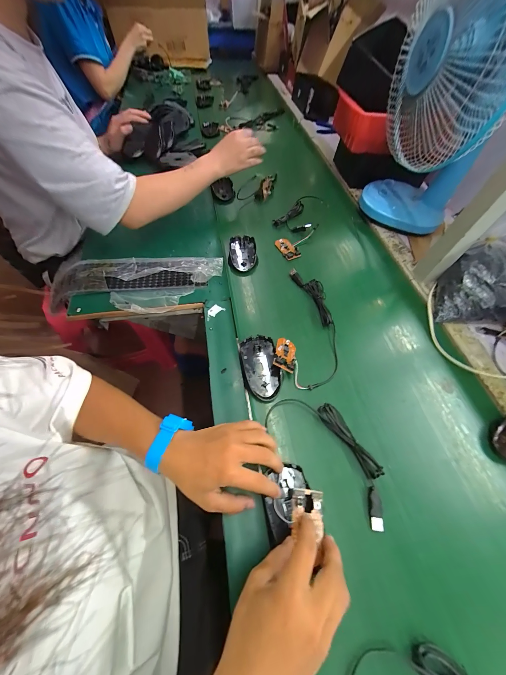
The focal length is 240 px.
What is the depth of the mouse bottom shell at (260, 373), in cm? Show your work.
Opposite edges: (251, 336), (269, 402)
Real size ~ 11.2 cm
Size in pixels = sqrt((269 - 251)**2 + (402 - 336)**2) = 68 px
Distance from the camera = focal length * real size / size in pixels = 240 * 11.2 / 68 = 39.5 cm
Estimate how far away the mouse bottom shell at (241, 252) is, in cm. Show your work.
Opposite edges: (243, 235), (242, 273)
Real size ~ 8.7 cm
Size in pixels = sqrt((243 - 242)**2 + (273 - 235)**2) = 38 px
Distance from the camera = focal length * real size / size in pixels = 240 * 8.7 / 38 = 54.9 cm
